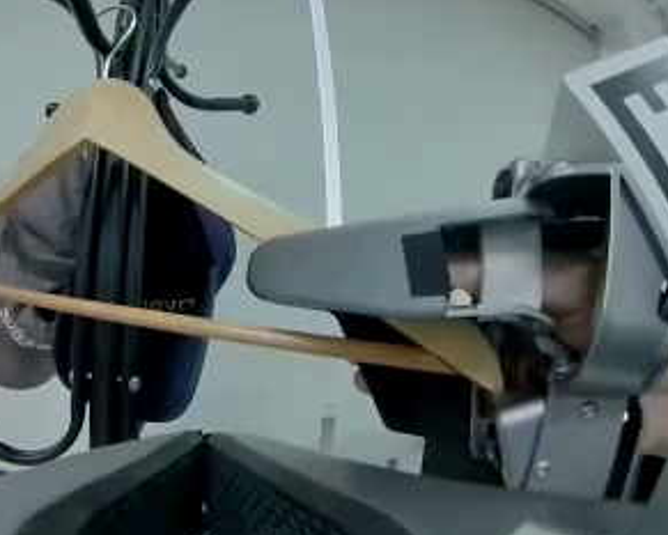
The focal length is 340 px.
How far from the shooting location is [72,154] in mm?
164

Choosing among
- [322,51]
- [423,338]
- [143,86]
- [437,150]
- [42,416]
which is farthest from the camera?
[437,150]

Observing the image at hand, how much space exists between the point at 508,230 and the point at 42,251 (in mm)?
303

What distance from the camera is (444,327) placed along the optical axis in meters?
0.141

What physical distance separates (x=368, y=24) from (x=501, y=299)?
1.157m

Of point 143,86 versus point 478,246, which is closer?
point 478,246

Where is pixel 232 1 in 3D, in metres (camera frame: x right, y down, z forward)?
(-0.223, -0.744, 0.798)

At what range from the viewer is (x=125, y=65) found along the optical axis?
0.225 meters

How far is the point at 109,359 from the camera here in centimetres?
20.8

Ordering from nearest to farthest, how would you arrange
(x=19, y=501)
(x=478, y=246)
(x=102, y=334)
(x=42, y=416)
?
(x=19, y=501), (x=478, y=246), (x=102, y=334), (x=42, y=416)

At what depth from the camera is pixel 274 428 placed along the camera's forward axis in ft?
2.384

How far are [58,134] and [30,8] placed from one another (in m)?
0.946

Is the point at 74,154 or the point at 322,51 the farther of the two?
the point at 322,51

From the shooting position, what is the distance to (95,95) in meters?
0.165

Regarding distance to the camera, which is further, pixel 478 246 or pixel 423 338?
pixel 423 338

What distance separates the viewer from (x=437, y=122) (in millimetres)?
1035

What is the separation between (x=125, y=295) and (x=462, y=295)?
216 millimetres

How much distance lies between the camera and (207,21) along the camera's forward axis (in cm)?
75.7

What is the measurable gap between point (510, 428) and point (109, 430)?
0.820ft

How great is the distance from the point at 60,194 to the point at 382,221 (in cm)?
26.2

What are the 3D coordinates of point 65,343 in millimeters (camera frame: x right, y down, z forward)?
(-206, 63, 213)

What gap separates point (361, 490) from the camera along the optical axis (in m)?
0.074

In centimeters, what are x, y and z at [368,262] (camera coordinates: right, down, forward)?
(1.1, -0.1, 11.6)
